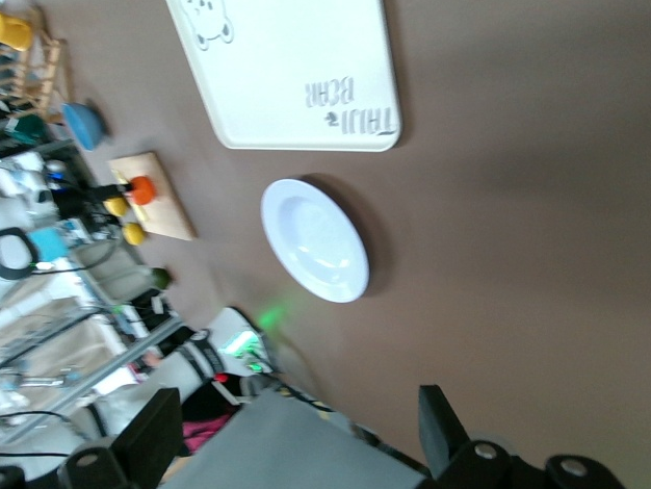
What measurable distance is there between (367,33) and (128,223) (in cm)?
123.6

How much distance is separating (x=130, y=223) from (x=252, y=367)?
25.87 inches

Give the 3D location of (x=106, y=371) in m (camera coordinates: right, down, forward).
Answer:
(-0.815, 0.475, 1.491)

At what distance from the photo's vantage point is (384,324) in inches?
26.02

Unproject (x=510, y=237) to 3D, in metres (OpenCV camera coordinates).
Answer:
(0.195, -0.007, 0.422)

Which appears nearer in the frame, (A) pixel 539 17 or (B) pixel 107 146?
(A) pixel 539 17

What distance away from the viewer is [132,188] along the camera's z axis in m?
1.032

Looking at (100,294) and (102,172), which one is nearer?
(102,172)

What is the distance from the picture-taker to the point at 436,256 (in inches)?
20.00

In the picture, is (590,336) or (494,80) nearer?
(494,80)

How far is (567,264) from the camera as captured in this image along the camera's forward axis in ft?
1.288

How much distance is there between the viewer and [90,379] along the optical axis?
4.822 ft

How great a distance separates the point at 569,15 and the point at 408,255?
316mm

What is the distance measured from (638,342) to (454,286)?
19.2 cm

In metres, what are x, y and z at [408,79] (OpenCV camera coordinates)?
(0.085, -0.170, 0.413)

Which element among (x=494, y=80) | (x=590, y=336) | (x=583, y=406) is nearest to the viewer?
(x=494, y=80)

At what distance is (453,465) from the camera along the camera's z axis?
0.099 m

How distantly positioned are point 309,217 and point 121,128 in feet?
2.226

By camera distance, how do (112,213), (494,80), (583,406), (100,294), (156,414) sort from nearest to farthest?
(156,414) < (494,80) < (583,406) < (112,213) < (100,294)

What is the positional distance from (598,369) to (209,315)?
1.141 m

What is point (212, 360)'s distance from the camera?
1.027 m

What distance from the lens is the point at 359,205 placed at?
56.1cm

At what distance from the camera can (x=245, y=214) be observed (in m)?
0.798
